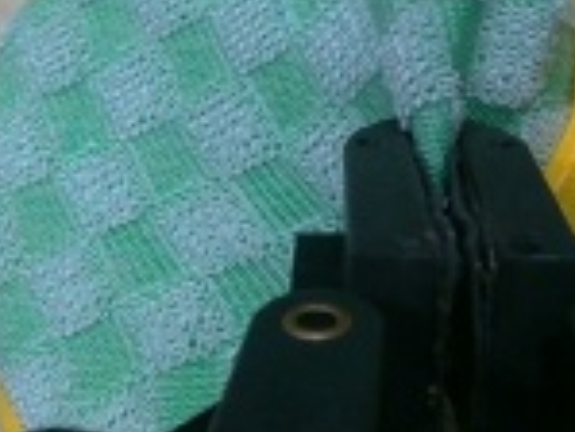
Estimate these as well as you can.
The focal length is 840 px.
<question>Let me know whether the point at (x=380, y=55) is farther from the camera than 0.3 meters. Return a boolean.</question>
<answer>False</answer>
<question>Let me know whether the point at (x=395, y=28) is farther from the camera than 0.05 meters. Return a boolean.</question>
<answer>True</answer>
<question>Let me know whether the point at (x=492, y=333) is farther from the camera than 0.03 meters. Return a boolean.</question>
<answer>True</answer>
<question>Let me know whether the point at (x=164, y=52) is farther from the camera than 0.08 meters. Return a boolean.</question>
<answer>True</answer>
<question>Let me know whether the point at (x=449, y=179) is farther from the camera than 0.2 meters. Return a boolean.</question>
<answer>False</answer>
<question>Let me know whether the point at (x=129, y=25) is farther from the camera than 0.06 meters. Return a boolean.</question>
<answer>True</answer>
